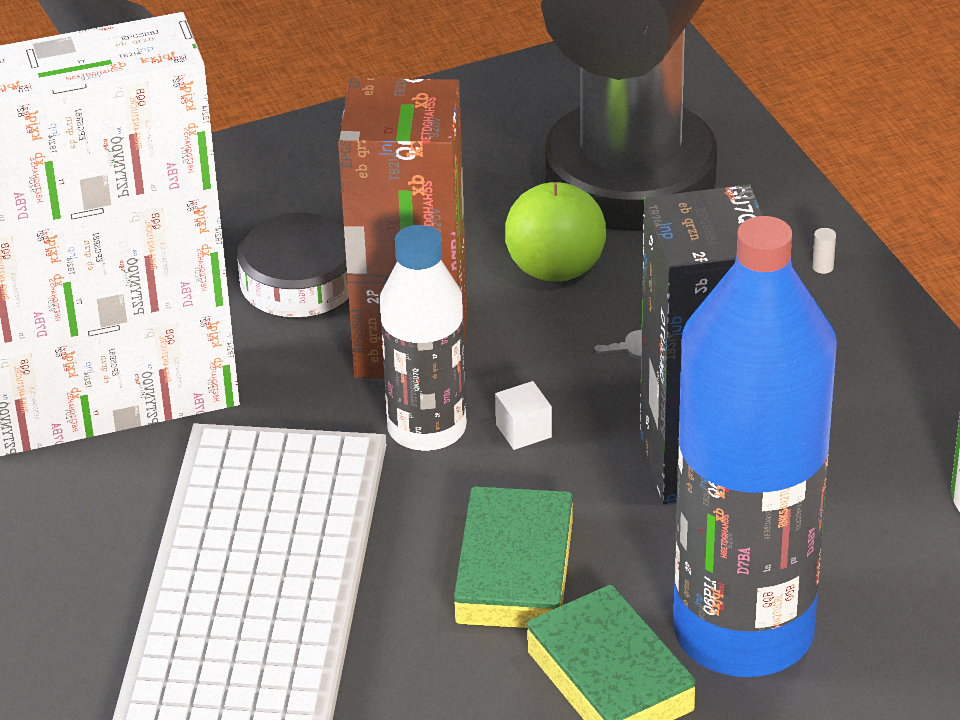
> Find the distance between the keyboard at (x=255, y=577) and the camera. (Unit: meters) Answer in a sentence.
From where the picture was taken, the keyboard at (x=255, y=577) is about 1.81 m away.
> How far does the camera sit from the can at (x=294, y=265)? (Unit: meters) Answer in a sentence.
The distance from the camera to the can at (x=294, y=265) comes out to 2.01 m.
> Camera distance of the block at (x=523, y=415)? (Unit: meters) Answer in a sentence.
The camera depth at the block at (x=523, y=415) is 1.90 m.
> Determine the distance from the box at (x=397, y=191) to the can at (x=294, y=265). (Unit: meters) Reply in plain English.
Straight-line distance, the box at (x=397, y=191) to the can at (x=294, y=265): 0.17 m.
> Estimate the camera's range to the box at (x=397, y=191). (Unit: meters) Answer in a sentence.
The estimated depth of the box at (x=397, y=191) from the camera is 1.86 m.
> Which sits closer to the camera, pixel (x=910, y=206) or pixel (x=137, y=238), in this frame? Answer in a sentence.
Looking at pixel (x=910, y=206) and pixel (x=137, y=238), the camera sits closer to pixel (x=137, y=238).
